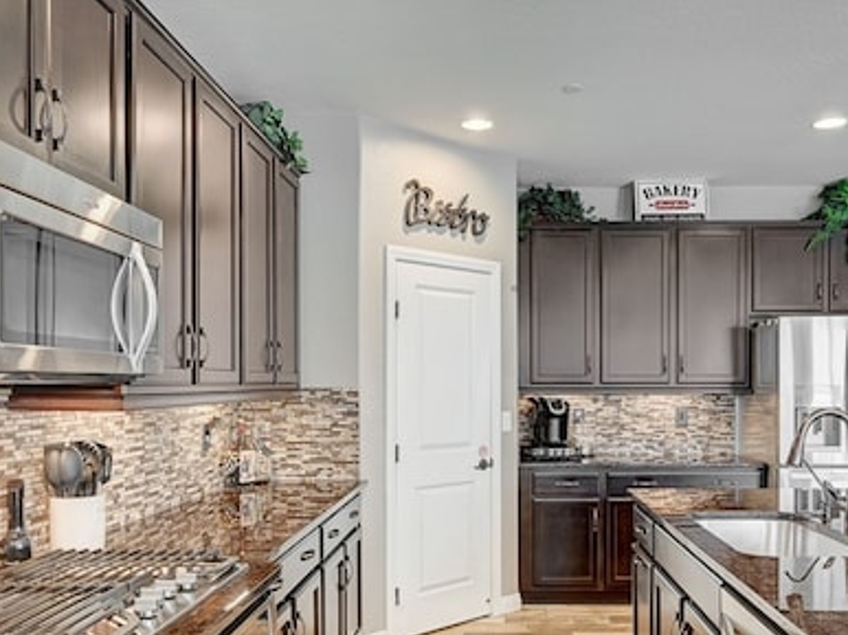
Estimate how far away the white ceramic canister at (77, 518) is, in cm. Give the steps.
Edges: (48, 522), (107, 522)
Actual size ≈ 16.9 cm
Size in pixels = 107 − 48 = 59 px
Focal length ≈ 820 px
Distance from the camera = focal length × actual size / size in pixels = 820 × 16.9 / 59 = 234.9 cm
